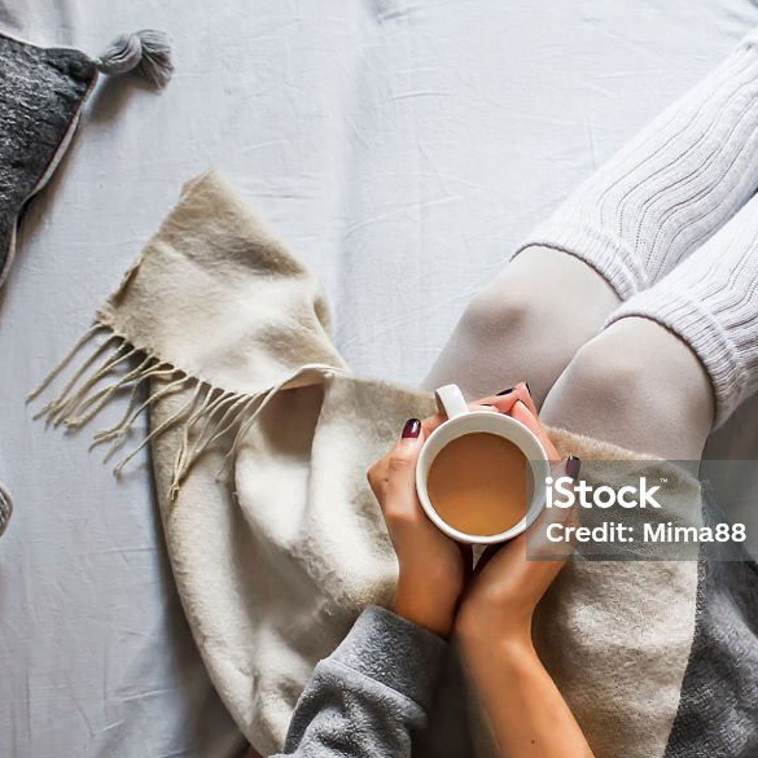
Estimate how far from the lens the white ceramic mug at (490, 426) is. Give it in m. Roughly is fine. ~1.1 m.
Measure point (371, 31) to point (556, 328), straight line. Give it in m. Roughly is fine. ~0.4 m.
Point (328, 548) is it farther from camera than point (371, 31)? No.
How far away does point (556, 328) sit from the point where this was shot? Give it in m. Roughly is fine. ~1.2 m.
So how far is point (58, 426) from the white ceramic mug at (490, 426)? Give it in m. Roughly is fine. ~0.4 m.
